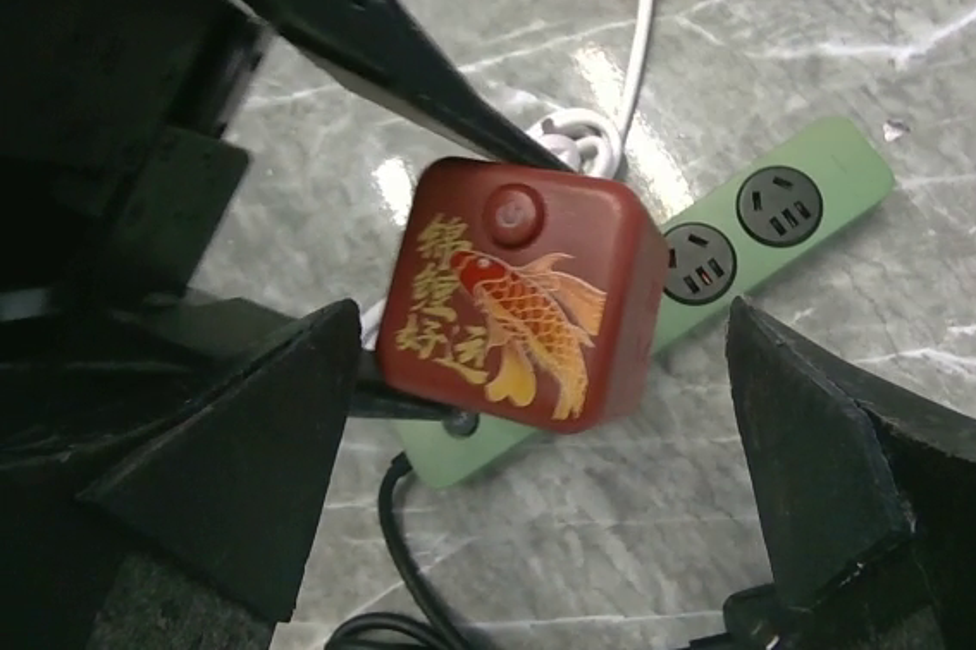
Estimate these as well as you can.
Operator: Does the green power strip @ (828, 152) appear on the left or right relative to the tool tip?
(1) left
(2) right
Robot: 2
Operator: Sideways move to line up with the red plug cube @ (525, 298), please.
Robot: 3 mm left
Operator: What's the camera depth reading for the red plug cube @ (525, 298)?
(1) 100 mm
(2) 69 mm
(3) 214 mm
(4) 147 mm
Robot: 4
